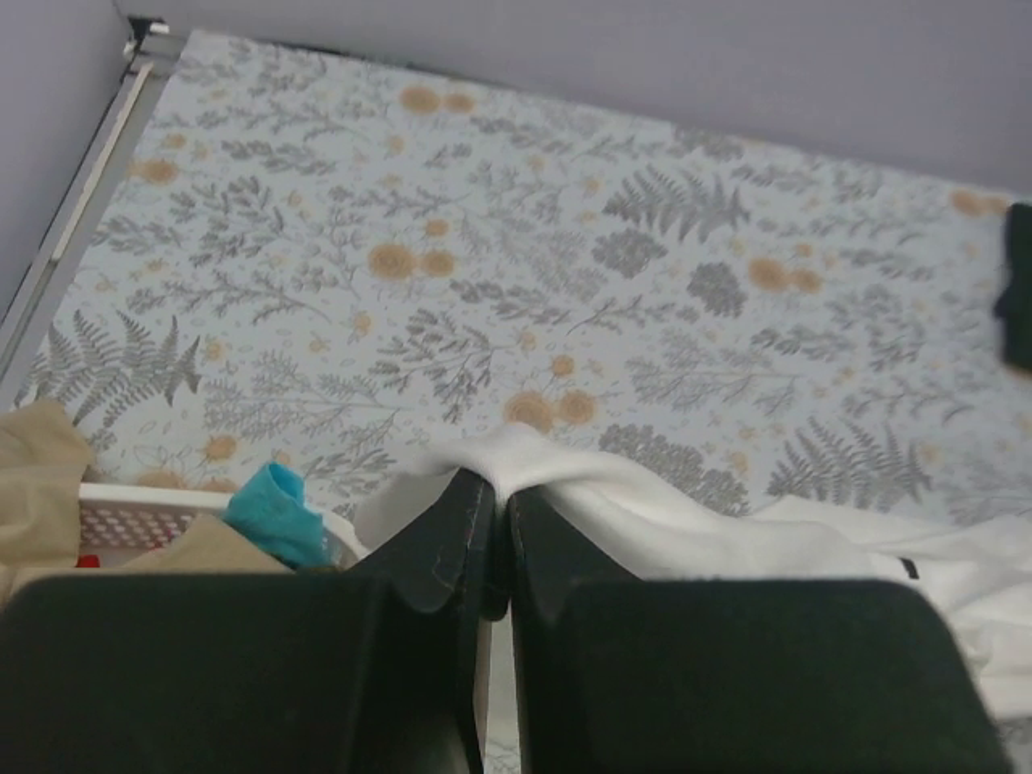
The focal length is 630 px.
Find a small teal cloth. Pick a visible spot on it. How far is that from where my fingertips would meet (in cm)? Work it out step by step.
Where the fingertips would meet: pixel (497, 469), depth ~ 14.9 cm
Small teal cloth: pixel (266, 511), depth ~ 34.8 cm
Forward = object depth - fingertip depth = 34.8 - 14.9 = 19.9 cm
Right of the fingertips ~ -12.9 cm
Down from the fingertips ~ 4.8 cm
Straight-line distance = sqrt(forward**2 + right**2 + down**2) = sqrt(19.9**2 + (-12.9)**2 + 4.8**2) = 24.2 cm
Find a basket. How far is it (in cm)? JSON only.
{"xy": [126, 520], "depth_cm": 36.7}
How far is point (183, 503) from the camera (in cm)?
35.6
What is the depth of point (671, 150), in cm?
66.1
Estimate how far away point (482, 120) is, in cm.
63.9
